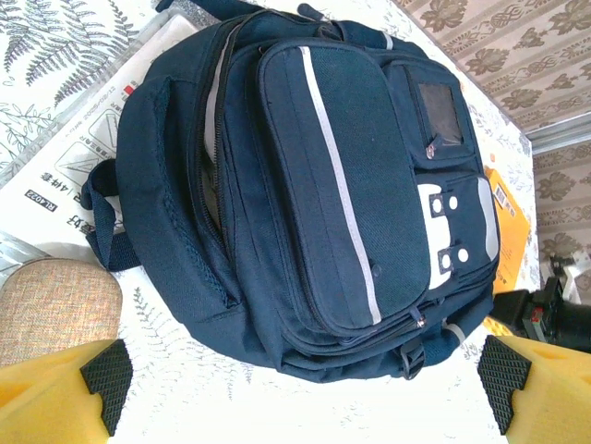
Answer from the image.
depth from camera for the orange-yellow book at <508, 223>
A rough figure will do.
about 63 centimetres
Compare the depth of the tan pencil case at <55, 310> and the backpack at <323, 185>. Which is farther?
the backpack
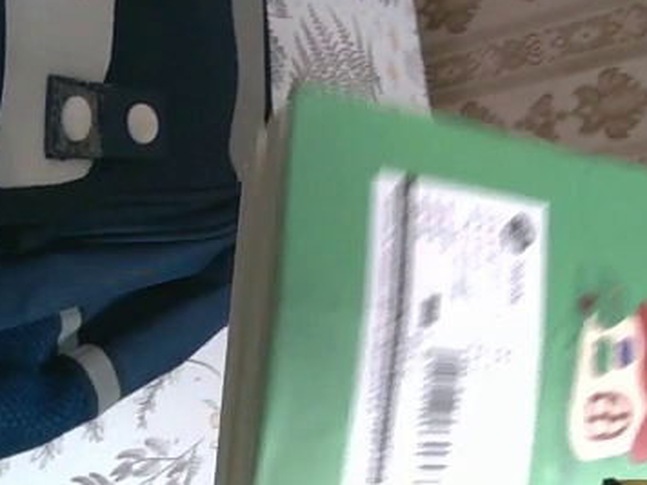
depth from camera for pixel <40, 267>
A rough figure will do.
about 22 centimetres
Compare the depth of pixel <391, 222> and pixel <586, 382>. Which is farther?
pixel <586, 382>
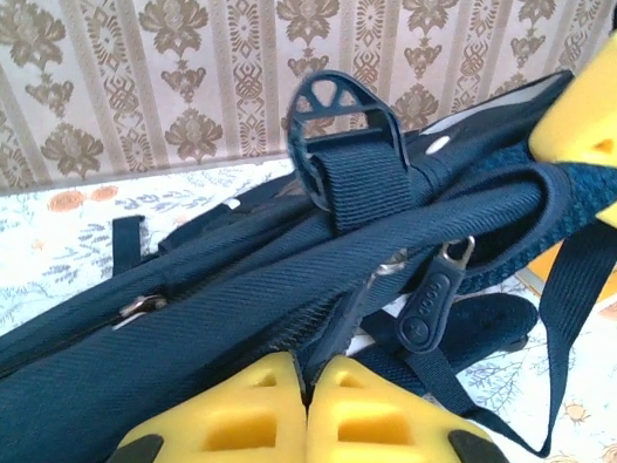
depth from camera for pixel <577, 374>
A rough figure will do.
about 34 centimetres
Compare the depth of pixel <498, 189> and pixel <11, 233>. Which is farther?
pixel <11, 233>
